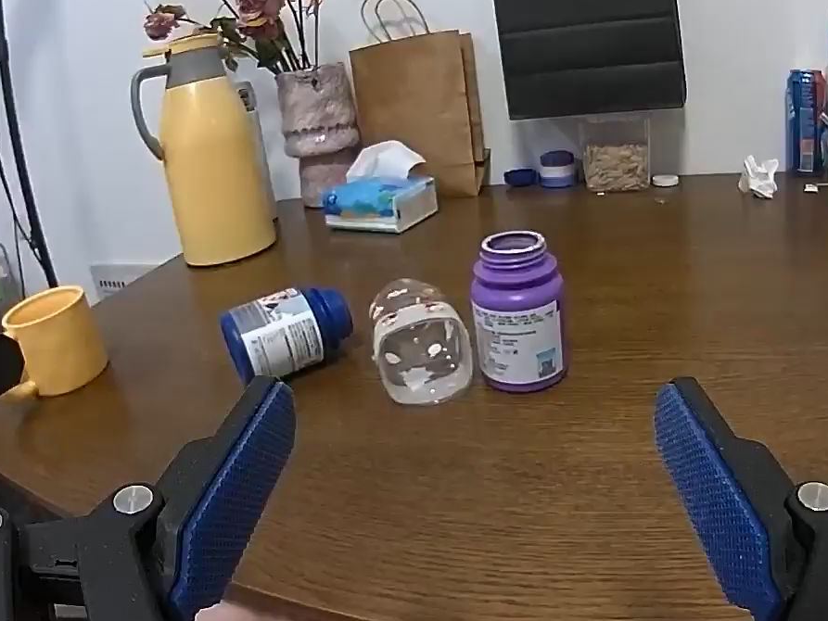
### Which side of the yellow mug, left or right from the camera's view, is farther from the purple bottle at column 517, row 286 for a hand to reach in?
Left

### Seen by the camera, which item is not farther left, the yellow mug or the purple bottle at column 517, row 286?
The purple bottle

